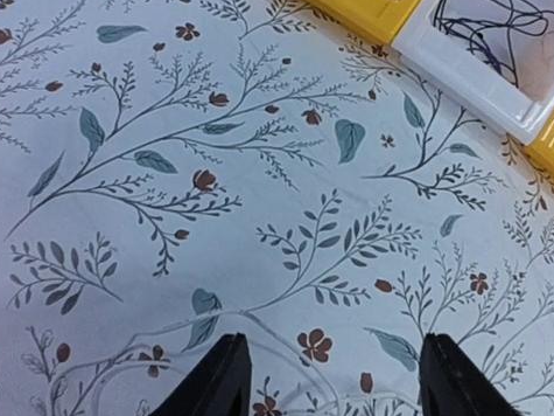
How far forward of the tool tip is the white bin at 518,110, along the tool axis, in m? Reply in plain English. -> The axial distance from the jaws to the white bin at 518,110 is 0.180 metres.
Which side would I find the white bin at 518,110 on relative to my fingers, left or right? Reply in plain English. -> In the photo, the white bin at 518,110 is found to the right of the gripper.
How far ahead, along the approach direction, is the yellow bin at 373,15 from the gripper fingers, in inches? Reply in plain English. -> Ignoring sideways offset, the yellow bin at 373,15 is ahead of the fingertips along the gripper's axis by 8.3 inches.
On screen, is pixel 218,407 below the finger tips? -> Yes.
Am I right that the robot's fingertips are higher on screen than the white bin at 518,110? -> No.
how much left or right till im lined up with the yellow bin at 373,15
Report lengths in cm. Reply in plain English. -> Seen from the wrist camera, the yellow bin at 373,15 is offset from the fingertips by 2.5 centimetres right.
